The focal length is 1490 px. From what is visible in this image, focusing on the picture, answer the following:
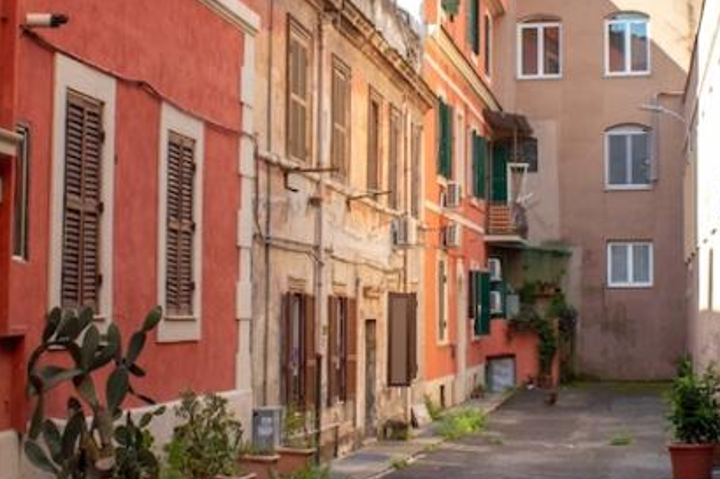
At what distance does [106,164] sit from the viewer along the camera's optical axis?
1239cm

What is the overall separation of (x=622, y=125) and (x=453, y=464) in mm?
21147

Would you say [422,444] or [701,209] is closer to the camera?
[422,444]

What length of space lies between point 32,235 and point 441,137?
18259 mm

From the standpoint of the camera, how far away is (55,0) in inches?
445

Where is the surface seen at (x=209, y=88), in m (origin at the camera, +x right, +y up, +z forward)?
(-1.48, 1.49, 14.81)

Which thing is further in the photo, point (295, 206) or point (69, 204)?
point (295, 206)

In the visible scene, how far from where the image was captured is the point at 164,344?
13516 millimetres

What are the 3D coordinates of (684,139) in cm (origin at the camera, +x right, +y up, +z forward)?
(827, 255, 3749)

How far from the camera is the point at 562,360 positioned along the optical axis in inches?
1488

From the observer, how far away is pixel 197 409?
548 inches

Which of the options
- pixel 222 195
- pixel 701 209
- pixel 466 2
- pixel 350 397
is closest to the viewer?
pixel 222 195

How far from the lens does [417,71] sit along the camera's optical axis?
2537 cm

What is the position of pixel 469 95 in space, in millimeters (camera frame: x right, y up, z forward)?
(2396, 3144, 32336)

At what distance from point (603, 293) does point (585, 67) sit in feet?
20.0

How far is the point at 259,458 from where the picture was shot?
14.4 metres

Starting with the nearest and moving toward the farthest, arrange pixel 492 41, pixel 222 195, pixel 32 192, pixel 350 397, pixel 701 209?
pixel 32 192 → pixel 222 195 → pixel 350 397 → pixel 701 209 → pixel 492 41

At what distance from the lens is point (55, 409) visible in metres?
11.6

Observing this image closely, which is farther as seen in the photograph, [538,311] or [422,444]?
[538,311]

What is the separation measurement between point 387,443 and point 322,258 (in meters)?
4.44

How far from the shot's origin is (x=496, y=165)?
37644 mm

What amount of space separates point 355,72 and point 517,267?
59.0 feet

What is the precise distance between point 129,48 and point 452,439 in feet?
39.8
